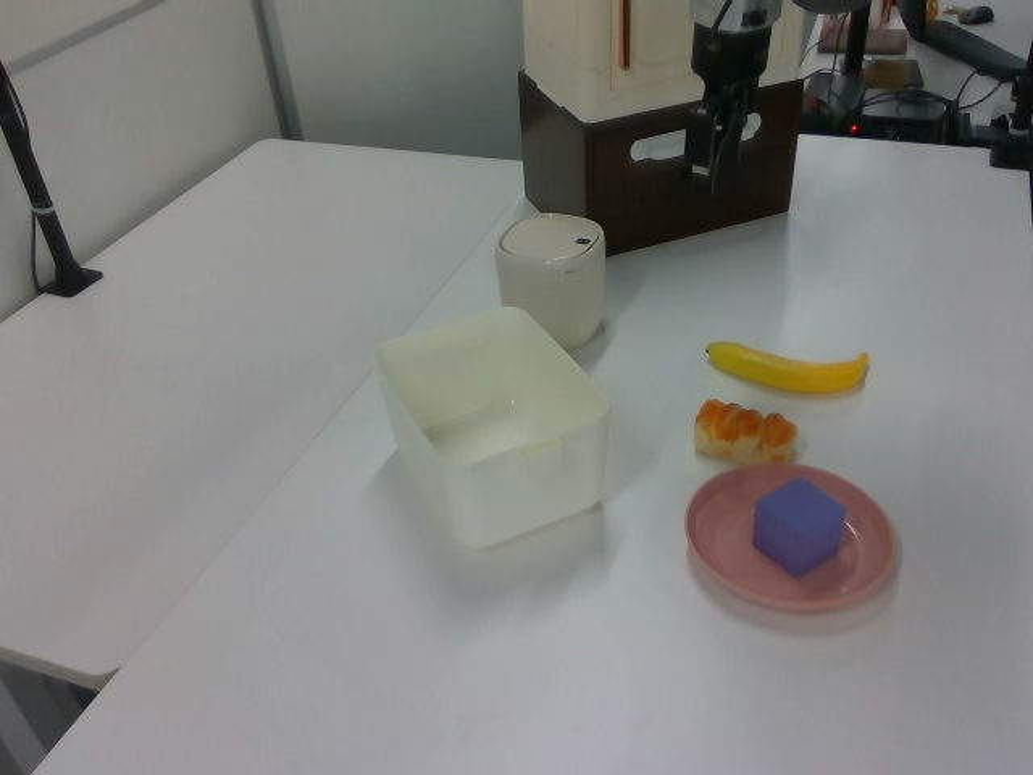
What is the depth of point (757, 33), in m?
0.949
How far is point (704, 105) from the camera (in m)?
0.977
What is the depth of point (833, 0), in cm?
80.1
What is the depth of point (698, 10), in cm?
93.5
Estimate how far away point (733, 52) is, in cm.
94.6
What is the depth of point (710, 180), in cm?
104.1
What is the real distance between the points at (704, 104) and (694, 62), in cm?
4.3
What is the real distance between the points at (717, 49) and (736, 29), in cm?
2.5
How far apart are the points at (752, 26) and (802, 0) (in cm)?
10.7
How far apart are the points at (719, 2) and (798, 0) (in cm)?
10.5
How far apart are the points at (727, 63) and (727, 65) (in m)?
0.002
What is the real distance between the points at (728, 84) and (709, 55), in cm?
3.4
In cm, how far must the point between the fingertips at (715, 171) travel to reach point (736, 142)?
4.0
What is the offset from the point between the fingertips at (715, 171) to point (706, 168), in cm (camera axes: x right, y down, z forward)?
-2.0, 0.8, -5.1
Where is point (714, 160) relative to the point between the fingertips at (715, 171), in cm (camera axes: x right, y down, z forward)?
-1.4, 0.2, -6.1
